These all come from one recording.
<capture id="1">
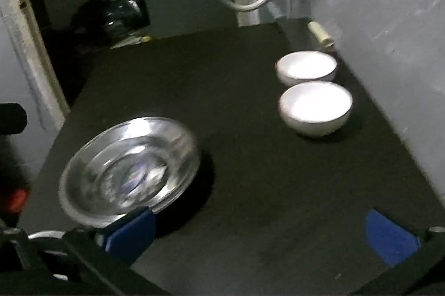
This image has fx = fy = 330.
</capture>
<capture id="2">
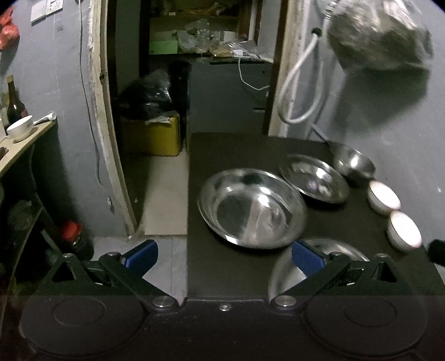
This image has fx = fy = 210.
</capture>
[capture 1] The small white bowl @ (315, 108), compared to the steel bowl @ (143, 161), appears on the right side in the image.
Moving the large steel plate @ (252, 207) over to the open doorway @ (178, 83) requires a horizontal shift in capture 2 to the left.
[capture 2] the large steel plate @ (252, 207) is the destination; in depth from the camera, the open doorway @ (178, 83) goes closer
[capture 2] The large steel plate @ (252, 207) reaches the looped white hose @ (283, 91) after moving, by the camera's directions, 14.5 cm right, 34.9 cm up and 25.8 cm forward.
